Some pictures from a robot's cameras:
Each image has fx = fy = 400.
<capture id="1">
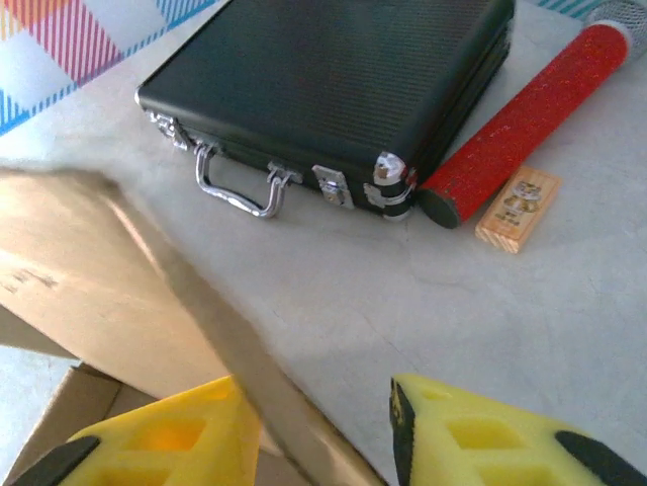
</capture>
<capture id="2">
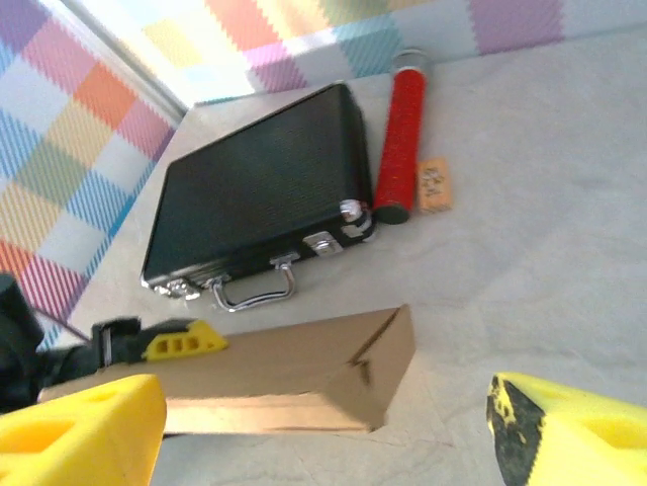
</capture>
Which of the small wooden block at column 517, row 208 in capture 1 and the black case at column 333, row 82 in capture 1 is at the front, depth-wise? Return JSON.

{"answer": "small wooden block"}

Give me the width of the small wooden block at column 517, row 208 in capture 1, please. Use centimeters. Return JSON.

{"answer_cm": 3.0}

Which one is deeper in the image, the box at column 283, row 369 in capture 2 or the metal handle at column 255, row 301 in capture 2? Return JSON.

{"answer": "metal handle"}

